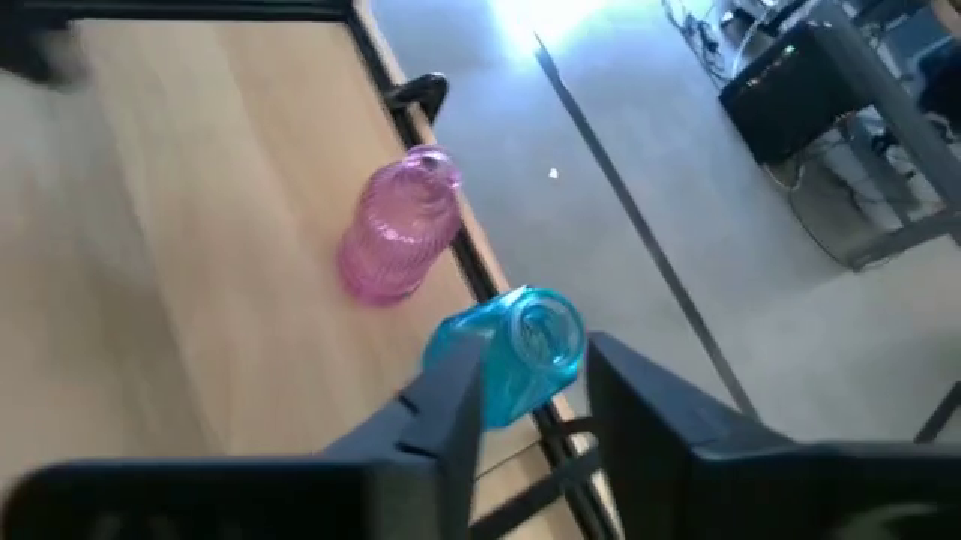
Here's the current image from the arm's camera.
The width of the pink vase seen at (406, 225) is 6 centimeters.
